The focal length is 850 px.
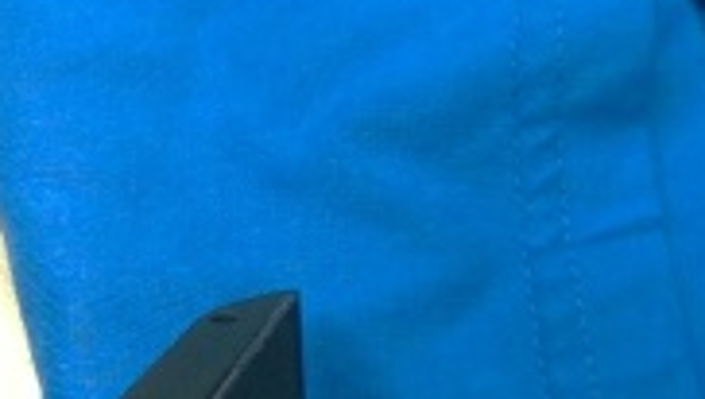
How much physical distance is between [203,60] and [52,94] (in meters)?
0.02

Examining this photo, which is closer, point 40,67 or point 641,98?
point 641,98

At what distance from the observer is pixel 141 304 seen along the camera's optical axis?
0.327ft

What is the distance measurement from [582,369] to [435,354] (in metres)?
0.02

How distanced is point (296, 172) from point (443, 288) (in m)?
0.02

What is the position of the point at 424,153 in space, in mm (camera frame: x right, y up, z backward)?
(9, 6, -104)

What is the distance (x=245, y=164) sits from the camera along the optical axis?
0.353 feet

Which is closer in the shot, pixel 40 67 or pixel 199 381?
pixel 199 381

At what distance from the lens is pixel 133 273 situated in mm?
102

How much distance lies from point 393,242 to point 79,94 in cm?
4.8

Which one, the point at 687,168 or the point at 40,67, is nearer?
the point at 687,168

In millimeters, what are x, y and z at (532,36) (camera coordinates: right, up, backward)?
(23, 21, -108)

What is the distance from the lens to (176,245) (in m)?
0.10

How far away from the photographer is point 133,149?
0.366 feet

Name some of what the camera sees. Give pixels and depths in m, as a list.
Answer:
- blue garment (544, 145): 0.102 m

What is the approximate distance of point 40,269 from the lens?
10.5cm

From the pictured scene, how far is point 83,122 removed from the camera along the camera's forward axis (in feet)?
0.38

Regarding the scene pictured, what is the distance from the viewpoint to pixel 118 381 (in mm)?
95
